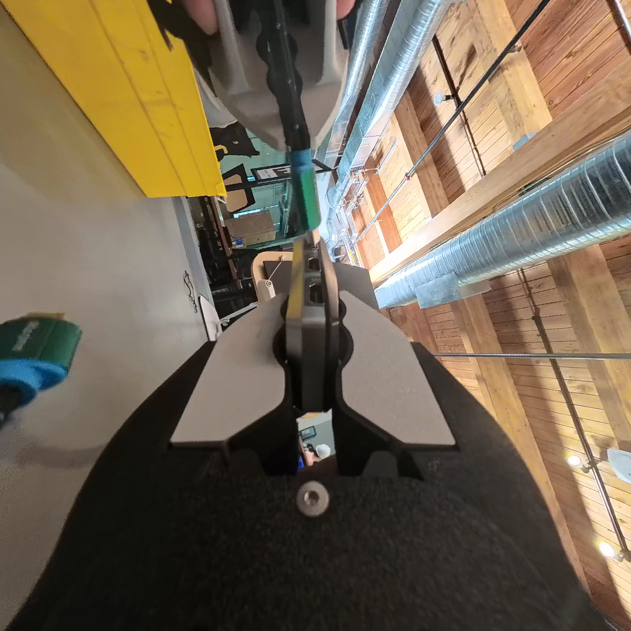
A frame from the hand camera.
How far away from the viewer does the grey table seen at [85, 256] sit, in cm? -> 17.9 centimeters
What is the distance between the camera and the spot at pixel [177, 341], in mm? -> 316 millimeters
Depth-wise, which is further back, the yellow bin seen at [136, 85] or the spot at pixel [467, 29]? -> The spot at pixel [467, 29]
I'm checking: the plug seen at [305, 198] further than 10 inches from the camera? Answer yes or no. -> No
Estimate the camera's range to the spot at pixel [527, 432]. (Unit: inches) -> 123.1 inches
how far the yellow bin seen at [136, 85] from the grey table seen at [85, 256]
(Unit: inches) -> 6.2 inches
